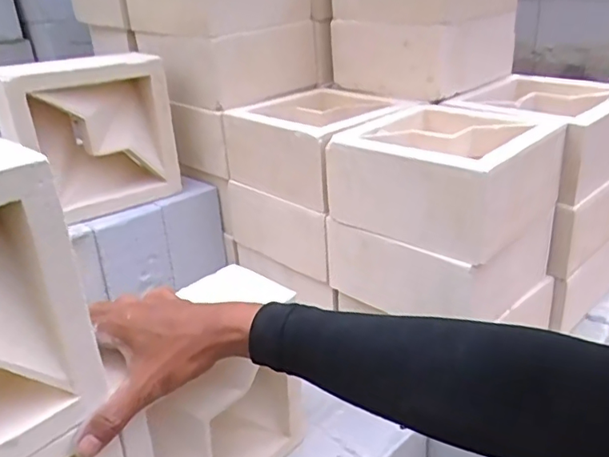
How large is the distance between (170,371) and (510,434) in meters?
0.242

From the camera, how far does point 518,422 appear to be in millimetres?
353

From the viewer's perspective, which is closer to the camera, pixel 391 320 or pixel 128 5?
pixel 391 320

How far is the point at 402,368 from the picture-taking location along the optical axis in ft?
1.269

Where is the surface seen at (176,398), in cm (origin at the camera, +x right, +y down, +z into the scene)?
(-11.1, 14.8, 47.8)

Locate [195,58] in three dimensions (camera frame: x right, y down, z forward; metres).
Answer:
(-0.138, -0.215, 0.685)

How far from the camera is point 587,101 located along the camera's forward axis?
64.8 centimetres

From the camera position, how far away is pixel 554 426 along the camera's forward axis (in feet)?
1.128

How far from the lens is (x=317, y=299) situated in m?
0.709

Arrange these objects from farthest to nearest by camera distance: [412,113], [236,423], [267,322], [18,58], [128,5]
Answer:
1. [18,58]
2. [128,5]
3. [412,113]
4. [236,423]
5. [267,322]

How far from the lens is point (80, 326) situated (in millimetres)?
374

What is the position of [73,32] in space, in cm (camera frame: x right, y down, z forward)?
(-40.4, -34.3, 94.8)

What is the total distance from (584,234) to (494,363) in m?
0.364

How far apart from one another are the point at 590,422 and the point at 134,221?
1.832 ft

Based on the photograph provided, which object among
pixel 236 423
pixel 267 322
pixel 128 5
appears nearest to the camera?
pixel 267 322

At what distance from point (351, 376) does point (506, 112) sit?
1.299 feet

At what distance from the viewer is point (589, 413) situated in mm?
339

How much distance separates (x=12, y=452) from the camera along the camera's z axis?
362mm

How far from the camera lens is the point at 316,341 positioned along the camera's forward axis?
1.299ft

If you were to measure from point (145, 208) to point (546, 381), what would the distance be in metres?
0.533

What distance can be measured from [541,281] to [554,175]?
13.7cm

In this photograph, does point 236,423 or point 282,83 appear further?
point 282,83

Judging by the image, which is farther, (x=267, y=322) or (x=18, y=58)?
(x=18, y=58)
